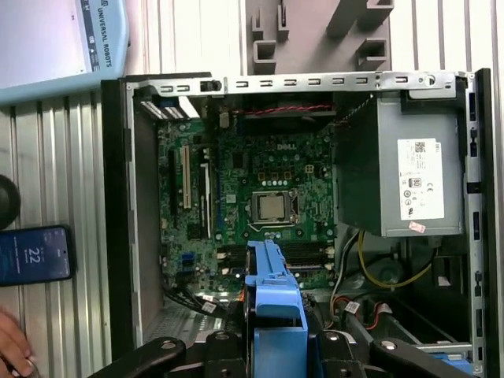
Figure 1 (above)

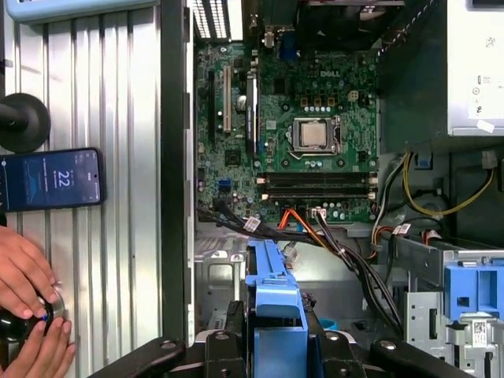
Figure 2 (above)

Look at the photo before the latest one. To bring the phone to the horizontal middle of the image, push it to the right.
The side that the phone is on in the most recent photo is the left.
